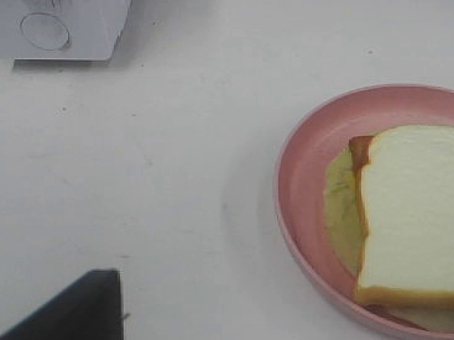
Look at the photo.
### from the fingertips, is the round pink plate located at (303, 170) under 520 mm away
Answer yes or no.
Yes.

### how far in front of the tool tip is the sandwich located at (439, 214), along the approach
237 mm.

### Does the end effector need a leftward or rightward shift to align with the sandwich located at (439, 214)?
Right.

